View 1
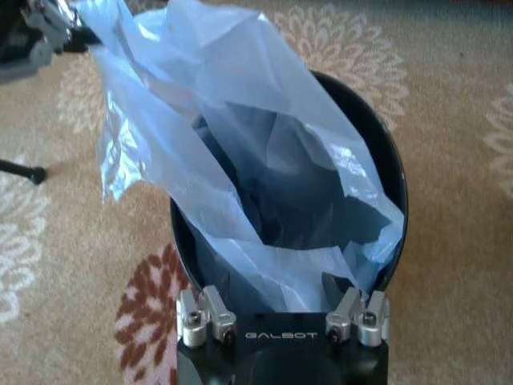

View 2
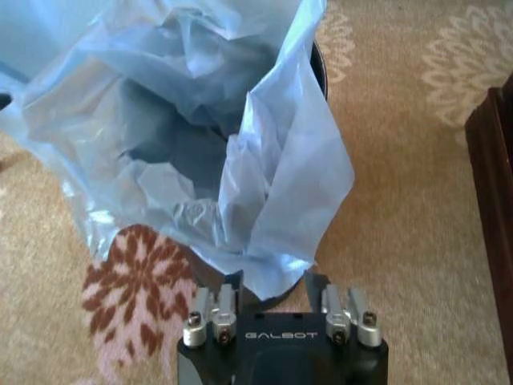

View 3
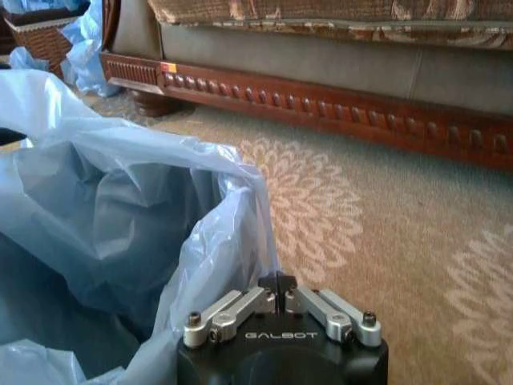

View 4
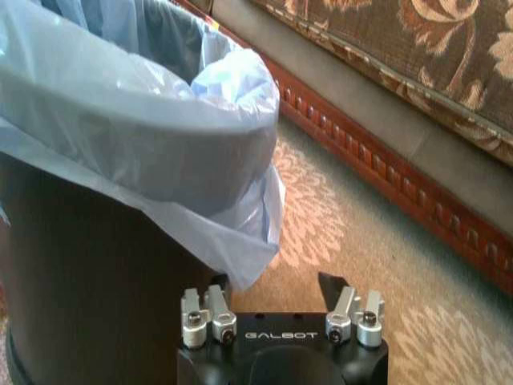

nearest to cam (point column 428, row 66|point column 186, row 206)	point column 186, row 206
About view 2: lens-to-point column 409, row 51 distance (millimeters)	616
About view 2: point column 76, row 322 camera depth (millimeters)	433
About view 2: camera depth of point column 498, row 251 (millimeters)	402
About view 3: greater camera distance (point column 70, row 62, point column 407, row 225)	point column 70, row 62
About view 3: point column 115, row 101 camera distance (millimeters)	1032
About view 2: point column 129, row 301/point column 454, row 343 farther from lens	point column 129, row 301
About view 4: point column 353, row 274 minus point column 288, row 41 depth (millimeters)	-159
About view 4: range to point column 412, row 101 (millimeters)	545
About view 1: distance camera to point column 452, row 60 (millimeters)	622
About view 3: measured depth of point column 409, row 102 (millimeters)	557
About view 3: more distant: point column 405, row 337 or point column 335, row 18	point column 335, row 18
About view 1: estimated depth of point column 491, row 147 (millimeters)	520
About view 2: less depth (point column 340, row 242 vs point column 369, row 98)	point column 340, row 242
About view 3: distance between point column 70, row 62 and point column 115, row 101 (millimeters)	292
